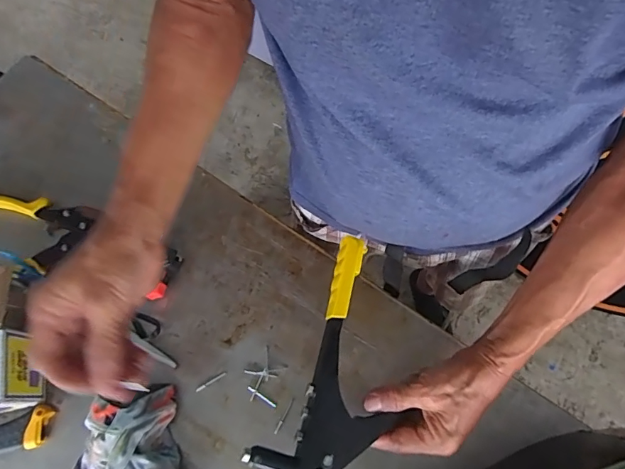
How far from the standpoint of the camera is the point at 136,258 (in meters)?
0.348

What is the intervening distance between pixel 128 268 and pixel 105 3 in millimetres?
1831

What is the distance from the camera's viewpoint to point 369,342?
566 millimetres

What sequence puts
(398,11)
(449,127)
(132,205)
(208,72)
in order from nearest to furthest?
1. (398,11)
2. (449,127)
3. (132,205)
4. (208,72)

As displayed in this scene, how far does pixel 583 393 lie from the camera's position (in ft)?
4.101

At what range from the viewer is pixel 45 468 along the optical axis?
49.7 cm

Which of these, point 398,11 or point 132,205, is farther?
point 132,205

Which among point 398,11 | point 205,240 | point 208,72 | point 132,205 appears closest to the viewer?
point 398,11

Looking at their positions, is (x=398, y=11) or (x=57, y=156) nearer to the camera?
(x=398, y=11)

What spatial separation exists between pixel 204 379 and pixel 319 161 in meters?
0.313

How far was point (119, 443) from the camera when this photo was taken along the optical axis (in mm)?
460

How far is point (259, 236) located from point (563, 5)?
1.475 feet

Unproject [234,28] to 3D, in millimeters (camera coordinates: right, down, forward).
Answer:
(-70, -186, 402)

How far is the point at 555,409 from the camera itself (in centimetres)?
52.0

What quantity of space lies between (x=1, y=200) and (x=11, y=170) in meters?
0.054

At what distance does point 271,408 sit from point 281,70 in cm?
37.5

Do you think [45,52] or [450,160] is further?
[45,52]

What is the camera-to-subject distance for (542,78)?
0.766 ft

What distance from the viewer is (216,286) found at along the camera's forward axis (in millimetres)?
568

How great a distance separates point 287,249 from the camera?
0.585 meters

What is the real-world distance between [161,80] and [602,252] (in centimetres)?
38.9

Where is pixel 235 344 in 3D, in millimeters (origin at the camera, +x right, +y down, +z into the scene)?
(-94, 135, 545)

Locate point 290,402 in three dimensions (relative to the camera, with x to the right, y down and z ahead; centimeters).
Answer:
(-2.5, 19.7, 52.3)
